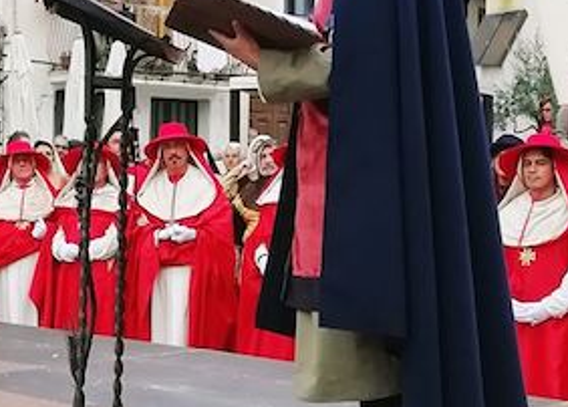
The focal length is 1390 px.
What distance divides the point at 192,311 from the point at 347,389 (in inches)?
197

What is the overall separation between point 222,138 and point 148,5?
8.30 feet

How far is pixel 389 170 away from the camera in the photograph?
312 cm

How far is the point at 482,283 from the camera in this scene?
3340 mm

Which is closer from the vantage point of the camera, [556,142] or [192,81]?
[556,142]

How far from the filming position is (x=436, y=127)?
3.19 meters

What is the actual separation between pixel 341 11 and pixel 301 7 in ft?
62.3

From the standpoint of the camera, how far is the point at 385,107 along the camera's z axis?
10.3ft

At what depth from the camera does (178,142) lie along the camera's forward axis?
833 cm

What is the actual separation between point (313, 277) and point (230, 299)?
4933 millimetres

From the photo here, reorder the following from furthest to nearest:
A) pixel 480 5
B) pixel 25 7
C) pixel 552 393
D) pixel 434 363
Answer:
pixel 480 5
pixel 25 7
pixel 552 393
pixel 434 363

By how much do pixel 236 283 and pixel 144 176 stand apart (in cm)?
108

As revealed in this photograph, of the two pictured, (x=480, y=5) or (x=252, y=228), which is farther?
(x=480, y=5)

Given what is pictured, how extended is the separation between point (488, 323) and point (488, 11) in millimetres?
20103

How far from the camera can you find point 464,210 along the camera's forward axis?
3.22 metres

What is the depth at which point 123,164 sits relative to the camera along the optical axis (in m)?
3.41

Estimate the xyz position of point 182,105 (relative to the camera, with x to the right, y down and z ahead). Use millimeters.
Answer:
(-1506, -1449, 20529)

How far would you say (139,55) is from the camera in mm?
3585

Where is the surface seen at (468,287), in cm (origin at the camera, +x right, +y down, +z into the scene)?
(41, 19, 319)

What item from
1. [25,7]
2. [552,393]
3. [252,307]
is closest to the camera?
[552,393]

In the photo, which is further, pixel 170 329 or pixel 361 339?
pixel 170 329

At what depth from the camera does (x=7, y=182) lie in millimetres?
8902

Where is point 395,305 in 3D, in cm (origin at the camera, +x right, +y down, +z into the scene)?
(24, 22, 309)
